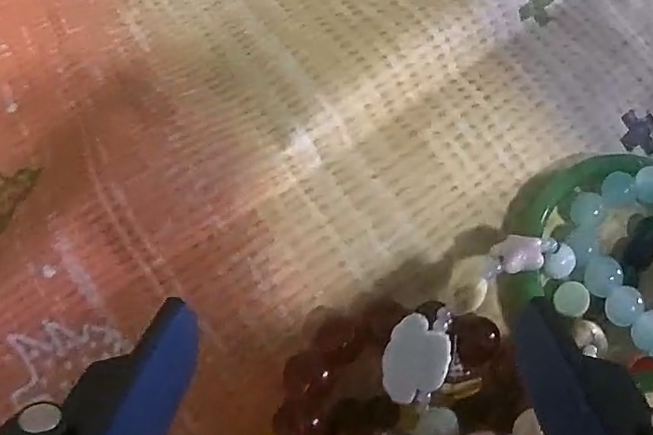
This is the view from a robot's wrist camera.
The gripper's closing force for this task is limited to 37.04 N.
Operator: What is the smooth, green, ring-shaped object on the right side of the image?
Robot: It appears to be a bangle.
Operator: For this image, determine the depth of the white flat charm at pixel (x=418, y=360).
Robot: The white flat charm at pixel (x=418, y=360) appears at a camera distance of 137 millimetres.
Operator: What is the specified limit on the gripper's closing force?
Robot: 37.04 N
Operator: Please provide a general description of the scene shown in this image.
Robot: Several pieces of beaded jewellery and a smooth ring-shaped bangle lie on a patterned surface with orange and cream areas. The jewellery is gathered towards the lower right, while much of the remaining surface is bare. The two jaws of a gripper extend into view from the bottom corners.
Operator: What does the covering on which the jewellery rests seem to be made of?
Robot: Woven fabric or textured plastic
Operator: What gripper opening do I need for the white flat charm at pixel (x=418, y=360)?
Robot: The span of the white flat charm at pixel (x=418, y=360) from edge to edge is 17 millimetres.
